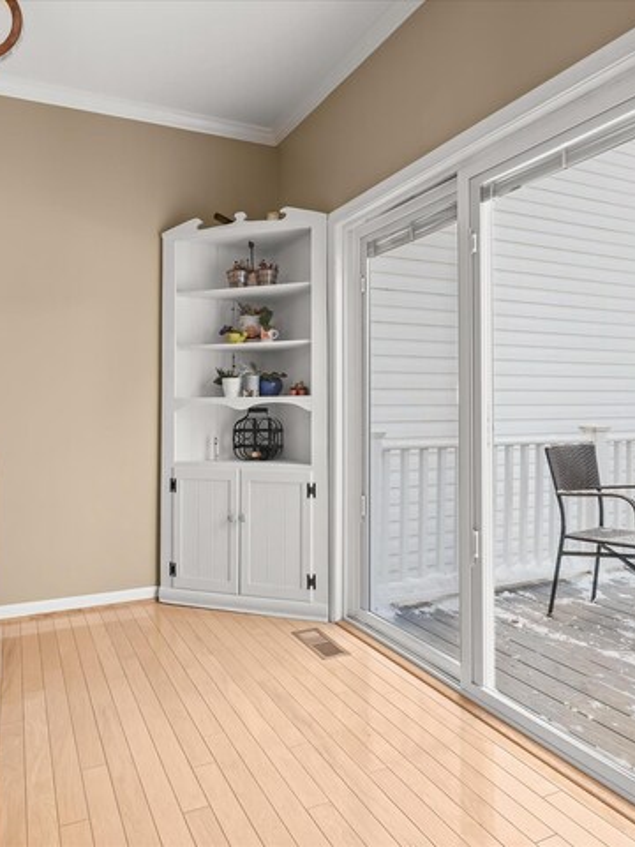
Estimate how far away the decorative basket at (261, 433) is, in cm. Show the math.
Endpoints: (258, 406), (258, 461)
Physical size ≈ 32.5 cm
Size in the image = 461 - 406 = 55 px
Focal length ≈ 620 px
Distance from the camera = focal length · physical size / size in the image = 620 · 32.5 / 55 = 366.4 cm
